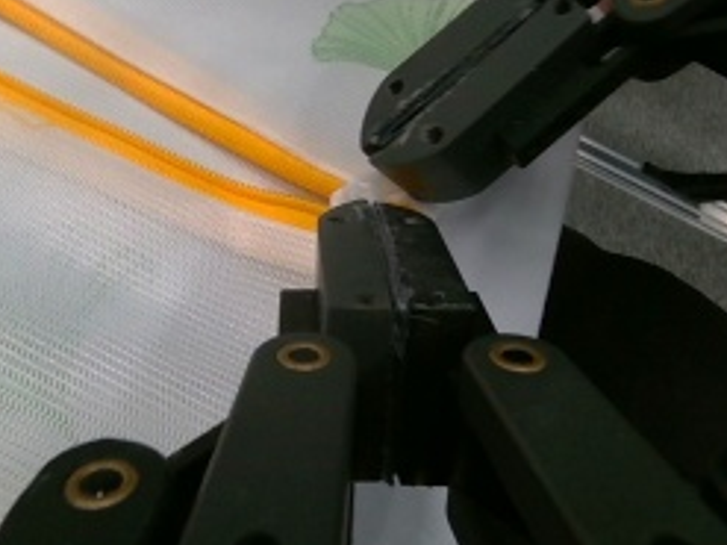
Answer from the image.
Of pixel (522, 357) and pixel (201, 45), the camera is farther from pixel (201, 45).
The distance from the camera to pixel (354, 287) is 0.080 m.
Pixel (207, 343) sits 0.104 m from the camera.
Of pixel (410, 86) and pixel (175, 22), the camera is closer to pixel (410, 86).
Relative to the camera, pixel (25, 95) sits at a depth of 0.113 m.
